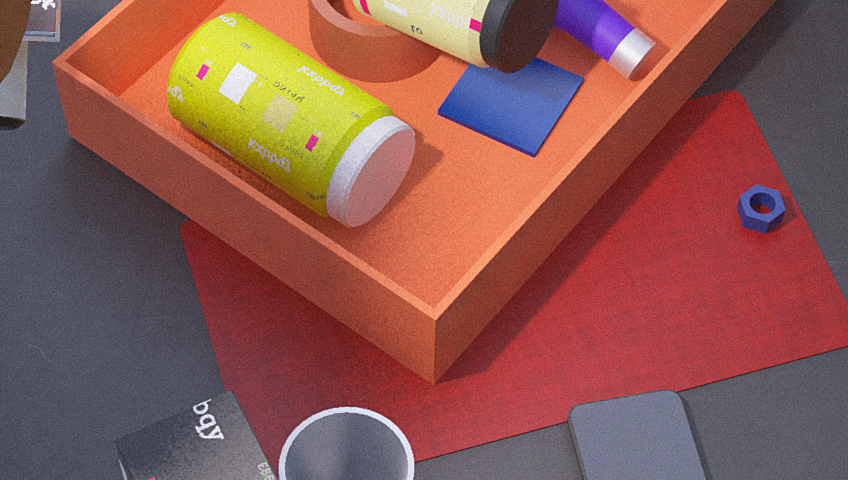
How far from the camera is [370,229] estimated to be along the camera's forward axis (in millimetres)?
1175

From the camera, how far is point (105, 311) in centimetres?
114.4

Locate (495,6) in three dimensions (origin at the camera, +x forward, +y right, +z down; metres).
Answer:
(1.116, 0.043, -0.140)

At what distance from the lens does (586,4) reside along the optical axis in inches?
48.30

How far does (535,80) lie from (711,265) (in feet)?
0.58

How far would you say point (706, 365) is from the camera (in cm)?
112.7

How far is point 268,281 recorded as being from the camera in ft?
3.79

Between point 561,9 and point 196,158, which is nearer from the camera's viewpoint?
point 196,158

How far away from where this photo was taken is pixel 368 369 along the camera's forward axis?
1.12 m

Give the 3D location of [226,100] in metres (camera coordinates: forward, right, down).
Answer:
(1.145, -0.121, -0.086)

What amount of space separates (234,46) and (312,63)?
0.05m

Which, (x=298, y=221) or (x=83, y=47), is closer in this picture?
(x=298, y=221)

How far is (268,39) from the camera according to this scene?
1164mm

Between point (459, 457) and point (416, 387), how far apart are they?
52mm

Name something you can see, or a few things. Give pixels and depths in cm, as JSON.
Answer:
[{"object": "nut", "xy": [765, 200], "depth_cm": 118.8}]

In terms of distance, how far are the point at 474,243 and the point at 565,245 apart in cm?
5.7

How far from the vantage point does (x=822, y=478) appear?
1088 millimetres

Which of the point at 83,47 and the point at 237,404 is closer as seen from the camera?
the point at 237,404
